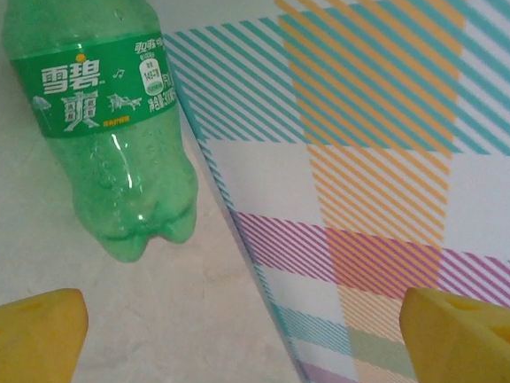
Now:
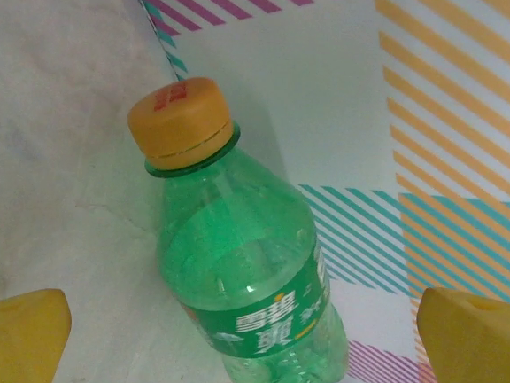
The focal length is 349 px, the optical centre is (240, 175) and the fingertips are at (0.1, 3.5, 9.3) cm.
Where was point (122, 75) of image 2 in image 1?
out of view
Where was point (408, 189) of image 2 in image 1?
[284, 10]
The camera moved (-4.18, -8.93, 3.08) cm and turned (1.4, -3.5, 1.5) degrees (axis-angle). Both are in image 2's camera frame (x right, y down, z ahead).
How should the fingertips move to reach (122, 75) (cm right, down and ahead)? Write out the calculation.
Match in image 1: out of view, so can't triangulate
Estimated depth ≈ 12.5 cm
Right of the camera = (x - centre x) × depth / focal length = (122 - 240) × 12.5 / 349 = -4.2 cm
Down from the camera = (y - centre y) × depth / focal length = (75 - 175) × 12.5 / 349 = -3.6 cm
Offset = (right, down, depth) - fingertips = (-4.2, -3.6, 12.5) - (0.1, 3.5, 9.3) = (-4.3, -7.1, 3.2) cm
Is that point where the fingertips would close? no
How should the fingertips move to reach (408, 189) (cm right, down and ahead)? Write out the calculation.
Match in image 1: (284, 10)
Lens distortion: small
With the camera's turn undone = (284, 10) rotated by (-1.4, 3.5, -1.5) degrees = (301, 17)
Parallax in y = 17 - 189 = -172 px
Pixels from centre = 17 - 175 = -158 px
Depth = (focal length × move down - pixels from centre × move ahead) / parallax = (349 × (-8.93) - (-158) × 3.08) / (-172) = (-3116.57 - (-486.64)) / (-172) = -2629.93 / (-172) = 15.3 cm
Right of the camera = (x - centre x) × depth / focal length = (408 - 240) × 15.3 / 349 = 7.4 cm
Down from the camera = (y - centre y) × depth / focal length = (189 - 175) × 15.3 / 349 = 0.6 cm
Offset = (right, down, depth) - fingertips = (7.4, 0.6, 15.3) - (0.1, 3.5, 9.3) = (7.3, -2.9, 6.0) cm
Is that point where the fingertips would close? no
